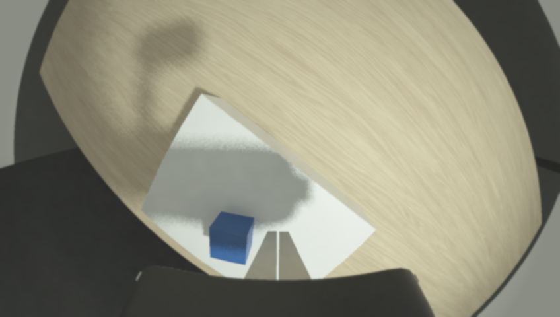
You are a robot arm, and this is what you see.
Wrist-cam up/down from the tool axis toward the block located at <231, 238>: down
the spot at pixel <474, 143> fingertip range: 33.4 centimetres
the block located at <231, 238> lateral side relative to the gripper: left
